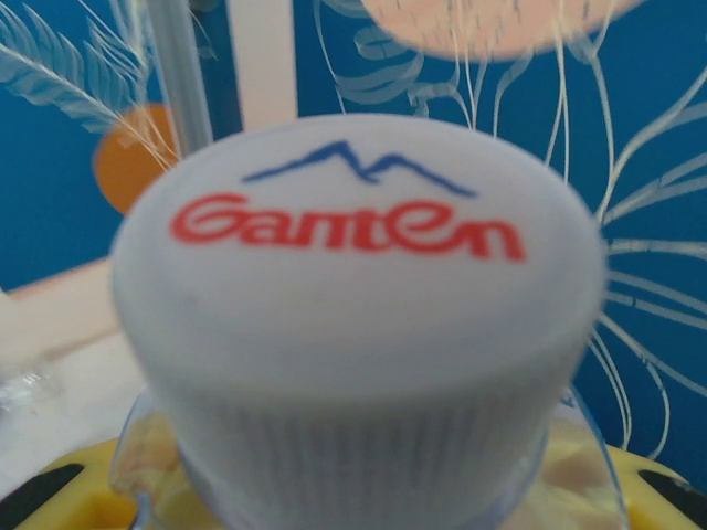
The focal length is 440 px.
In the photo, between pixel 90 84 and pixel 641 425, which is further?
pixel 90 84

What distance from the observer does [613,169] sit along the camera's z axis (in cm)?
19.8

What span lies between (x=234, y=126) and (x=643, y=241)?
1.410 feet

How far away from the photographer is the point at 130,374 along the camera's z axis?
0.601 metres

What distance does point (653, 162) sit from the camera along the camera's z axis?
184 millimetres

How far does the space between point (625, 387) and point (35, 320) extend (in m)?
0.671

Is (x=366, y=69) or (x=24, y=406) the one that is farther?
(x=24, y=406)

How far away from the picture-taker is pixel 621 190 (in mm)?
199

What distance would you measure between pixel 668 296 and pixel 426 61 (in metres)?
0.179

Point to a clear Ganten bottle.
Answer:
(359, 299)

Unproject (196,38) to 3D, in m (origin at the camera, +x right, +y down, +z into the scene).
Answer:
(-0.176, -0.257, 0.488)

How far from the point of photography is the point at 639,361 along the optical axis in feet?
0.731

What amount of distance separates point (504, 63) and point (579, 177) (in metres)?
0.069

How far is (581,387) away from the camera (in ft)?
0.840

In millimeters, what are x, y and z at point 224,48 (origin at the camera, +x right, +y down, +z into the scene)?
(-130, -223, 443)

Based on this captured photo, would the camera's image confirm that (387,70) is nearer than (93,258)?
Yes

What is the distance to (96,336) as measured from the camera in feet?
2.123

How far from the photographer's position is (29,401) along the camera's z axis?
55.4cm
